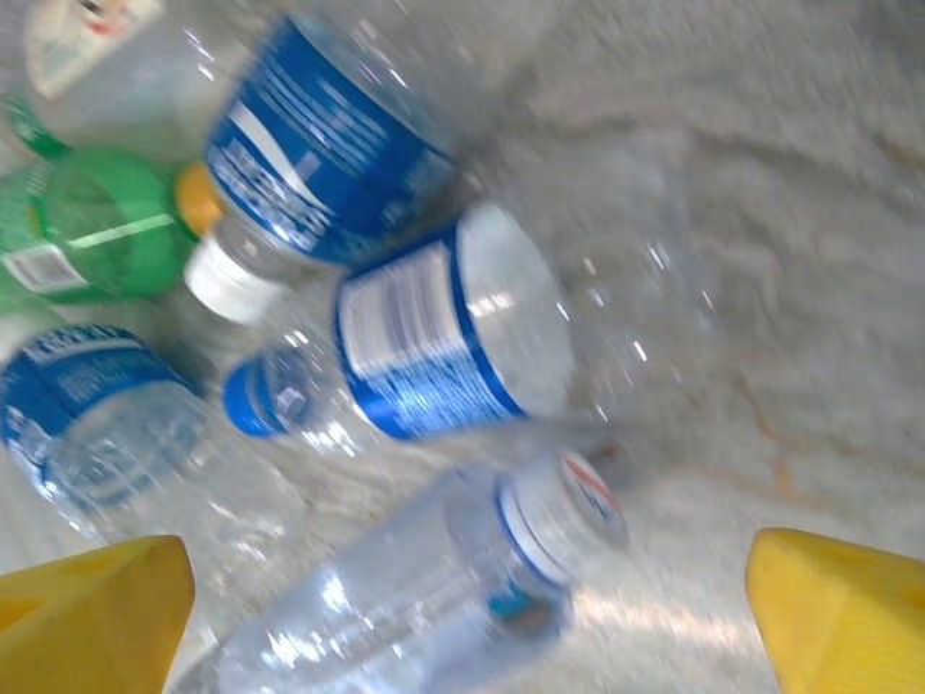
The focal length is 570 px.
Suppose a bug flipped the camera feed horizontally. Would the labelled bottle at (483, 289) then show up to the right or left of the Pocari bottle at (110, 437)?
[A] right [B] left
B
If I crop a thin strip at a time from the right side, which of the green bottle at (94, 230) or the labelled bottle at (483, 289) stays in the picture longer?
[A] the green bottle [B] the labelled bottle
A
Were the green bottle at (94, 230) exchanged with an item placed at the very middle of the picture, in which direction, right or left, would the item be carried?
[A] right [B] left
B
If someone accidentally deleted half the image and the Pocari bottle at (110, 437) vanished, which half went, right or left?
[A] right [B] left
B
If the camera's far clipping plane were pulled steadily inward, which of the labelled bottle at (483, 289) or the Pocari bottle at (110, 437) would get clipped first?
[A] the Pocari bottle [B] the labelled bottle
A
